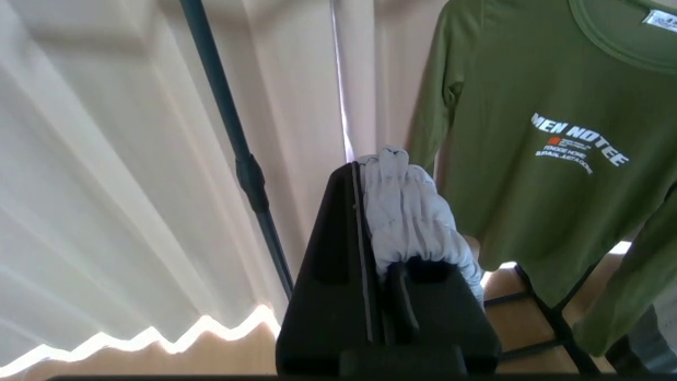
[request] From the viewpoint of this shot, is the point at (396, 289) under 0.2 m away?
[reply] Yes
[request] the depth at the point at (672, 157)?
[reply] 0.464 m
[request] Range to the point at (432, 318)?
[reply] 0.073 m
